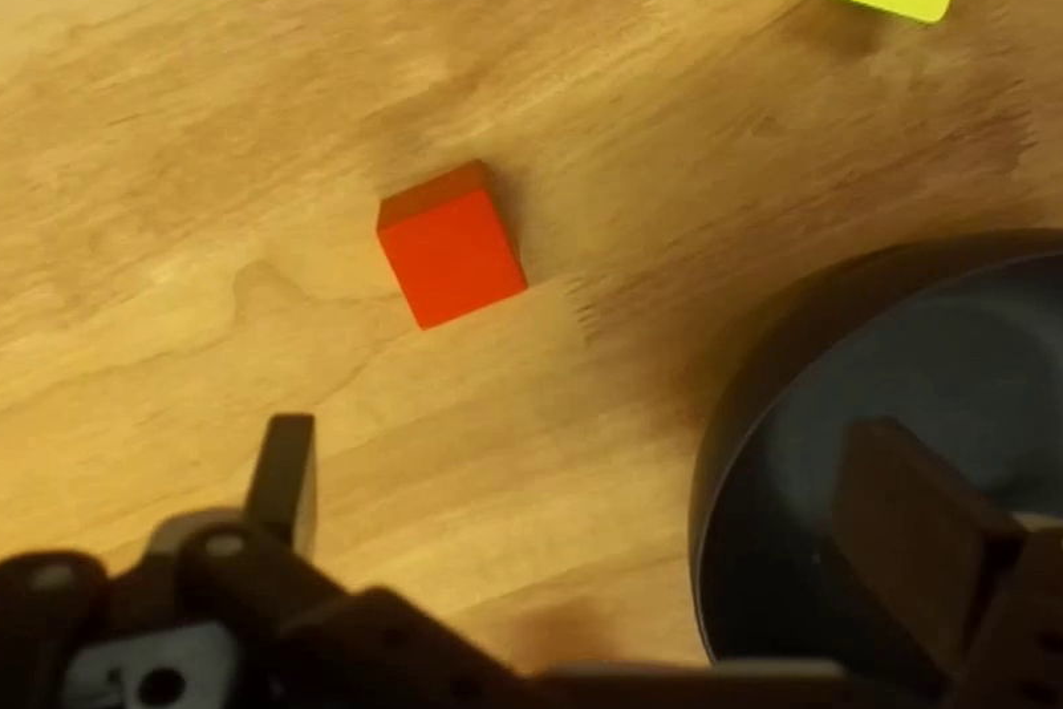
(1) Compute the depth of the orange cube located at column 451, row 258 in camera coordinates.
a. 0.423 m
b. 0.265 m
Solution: b.
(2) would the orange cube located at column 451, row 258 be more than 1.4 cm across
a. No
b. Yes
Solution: b.
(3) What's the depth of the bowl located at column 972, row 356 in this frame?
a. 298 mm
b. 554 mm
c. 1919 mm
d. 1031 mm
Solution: a.
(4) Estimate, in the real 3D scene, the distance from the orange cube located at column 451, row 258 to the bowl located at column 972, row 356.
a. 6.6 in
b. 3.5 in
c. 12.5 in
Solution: a.
